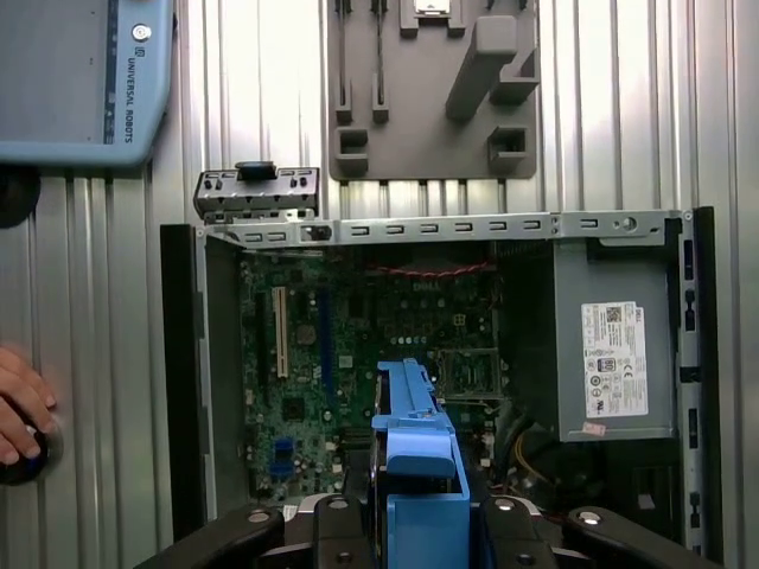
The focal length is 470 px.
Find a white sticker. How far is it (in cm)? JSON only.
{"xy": [612, 325], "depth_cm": 31.6}
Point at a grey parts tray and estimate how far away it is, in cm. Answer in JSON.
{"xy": [433, 94], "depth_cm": 46.4}
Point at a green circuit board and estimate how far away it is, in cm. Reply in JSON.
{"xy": [325, 317], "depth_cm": 45.3}
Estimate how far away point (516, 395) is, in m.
0.42
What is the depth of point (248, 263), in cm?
45.3
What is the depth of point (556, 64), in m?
0.47
